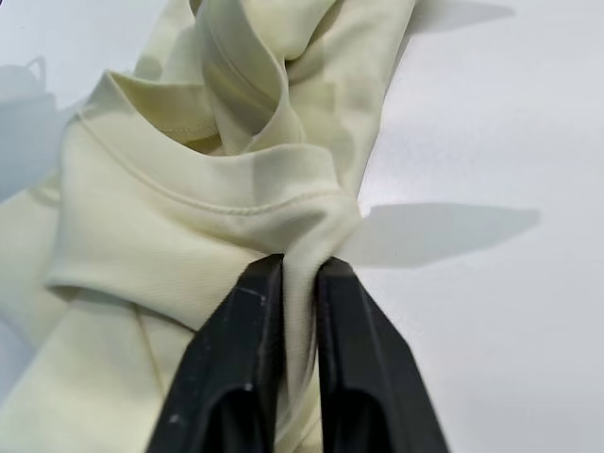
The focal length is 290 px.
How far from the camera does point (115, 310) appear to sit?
0.108m

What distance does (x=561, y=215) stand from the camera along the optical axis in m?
0.112

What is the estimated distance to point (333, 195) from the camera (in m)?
0.100

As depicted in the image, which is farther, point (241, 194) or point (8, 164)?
point (8, 164)

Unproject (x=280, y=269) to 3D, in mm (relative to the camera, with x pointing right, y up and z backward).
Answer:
(-7, -7, -80)

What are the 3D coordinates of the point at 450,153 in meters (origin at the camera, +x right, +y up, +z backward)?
(0.065, 0.040, -0.127)

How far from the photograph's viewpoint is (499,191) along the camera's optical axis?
119 mm

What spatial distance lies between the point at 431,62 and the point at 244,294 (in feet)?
0.476

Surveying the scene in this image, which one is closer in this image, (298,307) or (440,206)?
(298,307)

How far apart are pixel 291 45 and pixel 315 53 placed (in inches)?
0.52

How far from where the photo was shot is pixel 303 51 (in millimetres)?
131

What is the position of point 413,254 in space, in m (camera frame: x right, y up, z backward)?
(0.045, -0.005, -0.117)

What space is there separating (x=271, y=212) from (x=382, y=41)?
104 mm

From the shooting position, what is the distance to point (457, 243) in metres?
0.116

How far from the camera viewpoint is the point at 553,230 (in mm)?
111

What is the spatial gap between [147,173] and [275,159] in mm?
53

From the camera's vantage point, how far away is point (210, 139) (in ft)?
0.443

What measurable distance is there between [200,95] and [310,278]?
0.106 meters

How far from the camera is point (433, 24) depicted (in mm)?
146

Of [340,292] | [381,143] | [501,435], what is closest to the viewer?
[340,292]

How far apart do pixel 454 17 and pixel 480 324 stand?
0.493ft

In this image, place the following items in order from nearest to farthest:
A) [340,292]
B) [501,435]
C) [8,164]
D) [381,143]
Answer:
1. [340,292]
2. [501,435]
3. [381,143]
4. [8,164]
